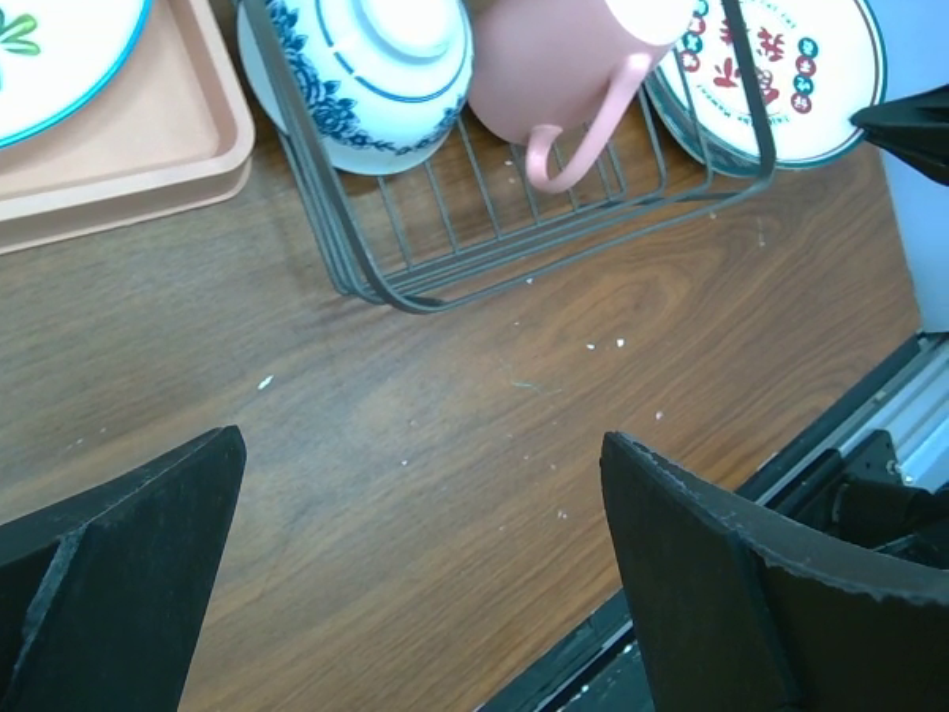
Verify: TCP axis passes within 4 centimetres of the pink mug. no
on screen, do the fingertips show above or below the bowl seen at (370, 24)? below
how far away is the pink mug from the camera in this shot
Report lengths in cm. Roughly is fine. 28 centimetres
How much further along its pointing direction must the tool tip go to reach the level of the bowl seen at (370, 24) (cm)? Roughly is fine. 19 centimetres
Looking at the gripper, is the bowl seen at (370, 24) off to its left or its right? left
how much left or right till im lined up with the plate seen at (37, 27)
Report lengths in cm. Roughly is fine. 15 centimetres to the left
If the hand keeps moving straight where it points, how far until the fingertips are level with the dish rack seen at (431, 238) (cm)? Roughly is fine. 20 centimetres
